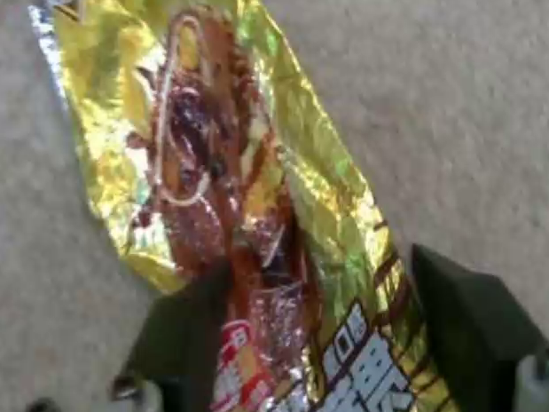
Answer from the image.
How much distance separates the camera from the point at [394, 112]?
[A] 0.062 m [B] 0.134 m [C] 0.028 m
B
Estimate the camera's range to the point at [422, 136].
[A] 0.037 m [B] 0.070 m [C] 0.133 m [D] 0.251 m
C
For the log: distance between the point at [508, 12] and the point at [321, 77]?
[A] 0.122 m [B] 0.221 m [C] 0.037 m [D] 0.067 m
D
